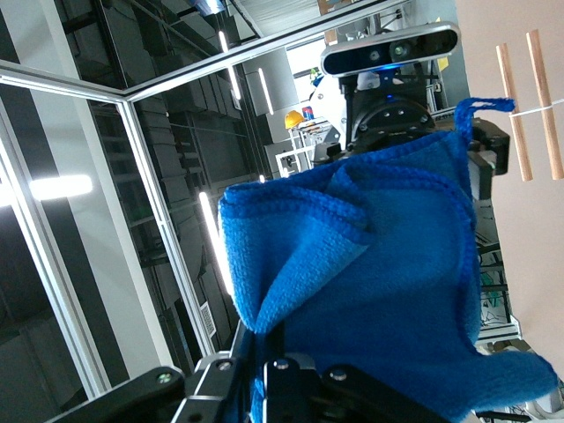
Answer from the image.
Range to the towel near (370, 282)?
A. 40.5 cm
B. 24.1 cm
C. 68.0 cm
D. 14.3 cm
D
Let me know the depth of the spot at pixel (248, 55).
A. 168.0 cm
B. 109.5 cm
B
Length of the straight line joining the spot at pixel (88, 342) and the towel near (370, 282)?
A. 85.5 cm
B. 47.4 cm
A
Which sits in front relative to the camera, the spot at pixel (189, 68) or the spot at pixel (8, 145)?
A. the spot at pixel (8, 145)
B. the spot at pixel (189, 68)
A
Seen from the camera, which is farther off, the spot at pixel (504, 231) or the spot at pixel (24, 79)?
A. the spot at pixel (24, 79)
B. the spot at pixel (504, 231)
B
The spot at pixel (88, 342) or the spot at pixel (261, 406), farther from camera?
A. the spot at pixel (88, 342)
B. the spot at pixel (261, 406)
A
